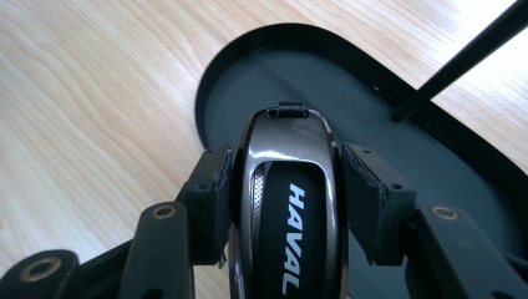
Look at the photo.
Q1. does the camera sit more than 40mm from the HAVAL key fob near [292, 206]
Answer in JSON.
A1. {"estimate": true}

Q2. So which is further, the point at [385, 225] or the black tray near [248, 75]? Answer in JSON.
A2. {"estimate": "black tray near [248, 75]"}

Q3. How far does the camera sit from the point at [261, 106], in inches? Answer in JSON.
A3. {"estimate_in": 9.8}

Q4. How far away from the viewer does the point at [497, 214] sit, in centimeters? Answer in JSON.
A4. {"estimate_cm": 21.6}

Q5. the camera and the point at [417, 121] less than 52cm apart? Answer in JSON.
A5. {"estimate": true}

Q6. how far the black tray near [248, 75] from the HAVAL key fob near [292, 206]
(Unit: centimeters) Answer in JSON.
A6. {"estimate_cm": 19.9}

